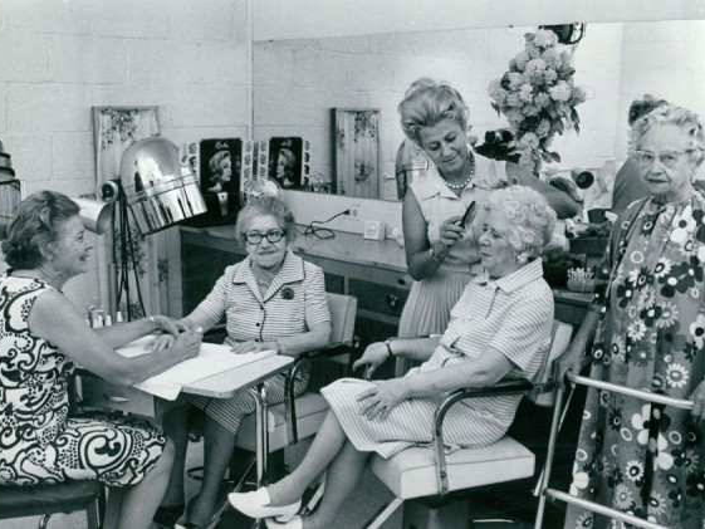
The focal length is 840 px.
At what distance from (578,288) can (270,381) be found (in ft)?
3.51

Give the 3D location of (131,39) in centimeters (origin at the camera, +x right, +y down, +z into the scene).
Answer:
(-105, -106, 399)

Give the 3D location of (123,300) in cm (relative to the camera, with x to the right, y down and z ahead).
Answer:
(-112, 18, 415)

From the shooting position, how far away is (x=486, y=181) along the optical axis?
2.79 metres

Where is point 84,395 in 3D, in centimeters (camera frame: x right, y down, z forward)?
(-81, 39, 255)

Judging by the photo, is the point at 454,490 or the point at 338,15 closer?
the point at 454,490

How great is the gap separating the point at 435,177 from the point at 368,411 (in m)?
0.84

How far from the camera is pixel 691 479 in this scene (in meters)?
2.22

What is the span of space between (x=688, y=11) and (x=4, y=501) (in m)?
2.62

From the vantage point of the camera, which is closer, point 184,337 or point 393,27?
point 184,337

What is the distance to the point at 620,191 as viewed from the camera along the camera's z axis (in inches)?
121

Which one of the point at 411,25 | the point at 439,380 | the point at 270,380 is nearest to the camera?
the point at 439,380

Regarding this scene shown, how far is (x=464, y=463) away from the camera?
2.31m

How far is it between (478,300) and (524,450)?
446mm

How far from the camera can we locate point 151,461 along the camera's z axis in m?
2.42

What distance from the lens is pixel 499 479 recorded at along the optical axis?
235 centimetres

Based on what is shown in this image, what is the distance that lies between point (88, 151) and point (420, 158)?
153cm

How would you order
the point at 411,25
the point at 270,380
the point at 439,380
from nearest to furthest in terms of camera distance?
the point at 439,380
the point at 270,380
the point at 411,25

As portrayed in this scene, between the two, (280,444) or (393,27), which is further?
(393,27)

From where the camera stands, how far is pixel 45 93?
3699mm

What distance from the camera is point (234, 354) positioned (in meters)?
2.59

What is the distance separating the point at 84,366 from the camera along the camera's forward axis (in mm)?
2299

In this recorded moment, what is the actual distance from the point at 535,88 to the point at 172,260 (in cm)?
212
